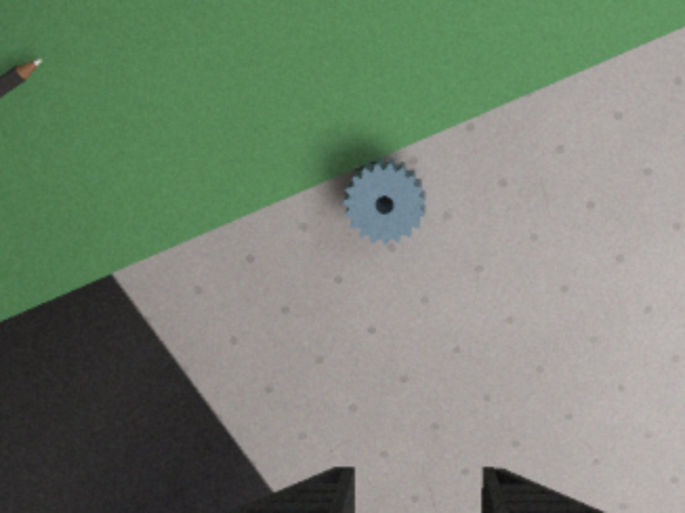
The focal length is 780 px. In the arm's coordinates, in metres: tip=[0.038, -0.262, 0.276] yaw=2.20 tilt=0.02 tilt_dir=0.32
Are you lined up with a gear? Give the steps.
Gear: at (381, 213)
Where the gripper would land: (421, 208)
Error right in the picture ≈ -0.019 m
Error up in the picture ≈ 0.003 m
Picture right, in the arm's axes = (cos(yaw), sin(yaw)) = (cos(2.20), sin(2.20)) = (-0.589, 0.808)
Picture up, in the arm's axes = (-sin(yaw), cos(yaw)) = (-0.808, -0.589)
Move = error right · picture right + error up · picture up = -0.019 · (-0.589, 0.808) + 0.003 · (-0.808, -0.589) = (0.009, -0.017) m
New position = tip + move = (0.038, -0.262) + (0.009, -0.017) = (0.047, -0.279) m
Length of the move = √(0.009² + (-0.017)²) = 0.019 m
Lined up (within 0.02 m)? 0.019 < 0.02, so yes
